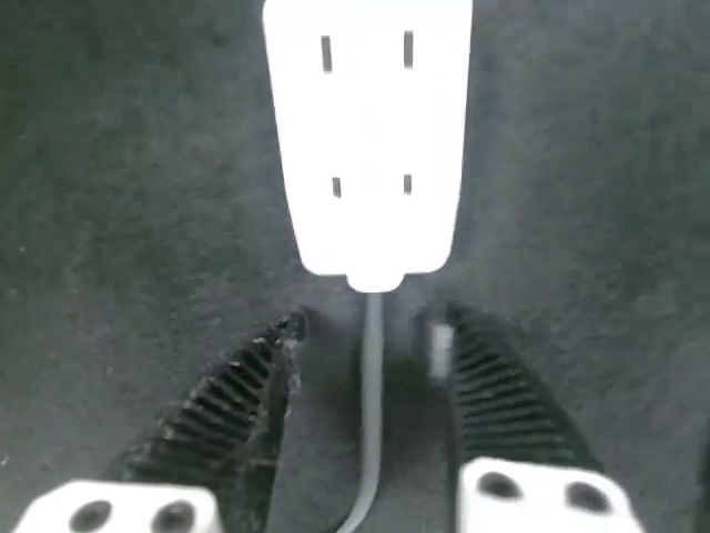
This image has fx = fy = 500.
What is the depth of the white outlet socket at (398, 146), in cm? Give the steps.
Actual size ~ 3.5 cm
Edges: (280, 146), (463, 146)
Apparent size = 463 - 280 = 183 px
Distance from the camera = focal length * actual size / apparent size = 500 * 3.5 / 183 = 9.6 cm
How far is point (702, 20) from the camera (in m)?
0.09
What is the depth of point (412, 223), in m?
0.10
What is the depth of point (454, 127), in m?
0.09
